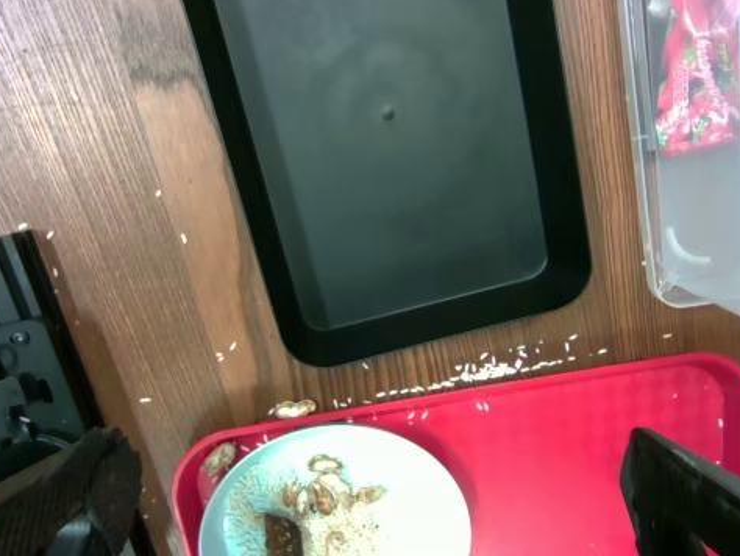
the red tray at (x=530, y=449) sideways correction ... Right: 4.2 in
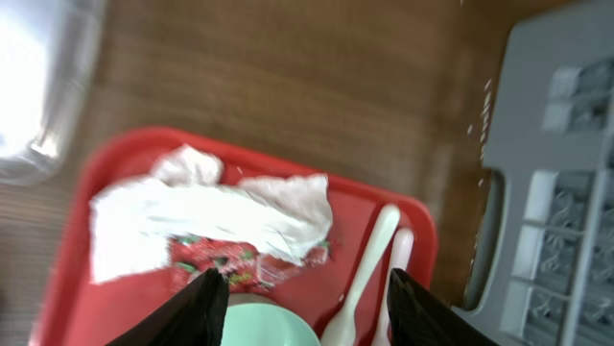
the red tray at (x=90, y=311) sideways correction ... Left: 6.0 in
